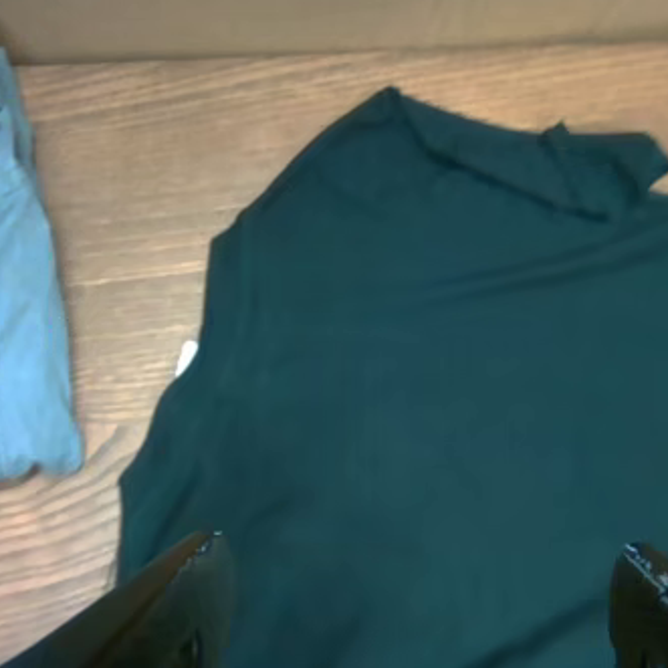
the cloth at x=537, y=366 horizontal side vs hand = right
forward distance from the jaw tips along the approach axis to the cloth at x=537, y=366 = 31.5 centimetres
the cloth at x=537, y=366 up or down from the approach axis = down
